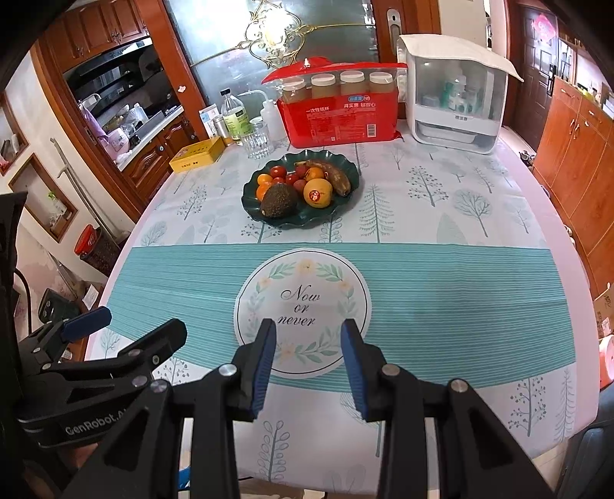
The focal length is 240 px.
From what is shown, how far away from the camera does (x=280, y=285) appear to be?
0.362 m

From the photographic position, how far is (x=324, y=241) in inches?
15.49

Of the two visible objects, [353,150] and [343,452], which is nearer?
[343,452]

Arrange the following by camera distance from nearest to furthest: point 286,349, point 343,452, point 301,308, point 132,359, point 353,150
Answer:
point 132,359, point 343,452, point 286,349, point 301,308, point 353,150

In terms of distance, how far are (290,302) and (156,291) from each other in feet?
0.961

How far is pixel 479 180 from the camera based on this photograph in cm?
40.5

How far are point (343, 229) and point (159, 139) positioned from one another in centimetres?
172.8

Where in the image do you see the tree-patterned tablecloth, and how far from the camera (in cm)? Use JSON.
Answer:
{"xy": [461, 215], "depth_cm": 36.5}

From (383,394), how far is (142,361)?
108 mm

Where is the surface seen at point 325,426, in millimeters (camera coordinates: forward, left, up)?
(239, -22, -201)

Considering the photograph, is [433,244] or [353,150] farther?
[353,150]

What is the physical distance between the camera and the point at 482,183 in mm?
397

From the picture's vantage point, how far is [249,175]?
554 millimetres

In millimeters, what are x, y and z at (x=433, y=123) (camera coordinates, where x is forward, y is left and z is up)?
(433, -303, 341)

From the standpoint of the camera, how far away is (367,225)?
394mm

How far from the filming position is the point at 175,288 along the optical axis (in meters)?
0.402

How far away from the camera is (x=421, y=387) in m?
0.070

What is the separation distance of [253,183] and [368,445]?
52.8 centimetres
